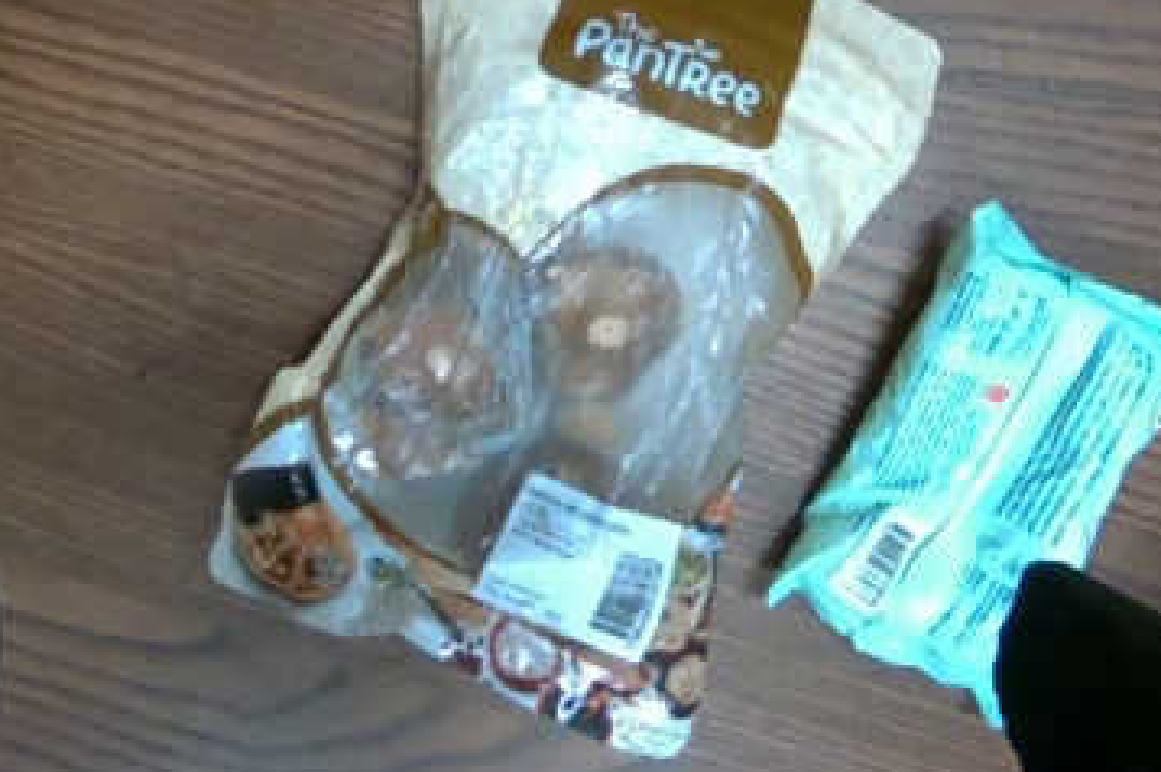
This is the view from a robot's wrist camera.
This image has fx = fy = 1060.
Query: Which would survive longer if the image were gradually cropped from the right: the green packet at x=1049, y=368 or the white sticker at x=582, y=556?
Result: The white sticker
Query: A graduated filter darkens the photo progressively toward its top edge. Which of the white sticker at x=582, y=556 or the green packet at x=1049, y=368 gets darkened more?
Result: The green packet
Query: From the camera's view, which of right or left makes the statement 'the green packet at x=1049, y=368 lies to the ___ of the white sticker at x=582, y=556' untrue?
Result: Left
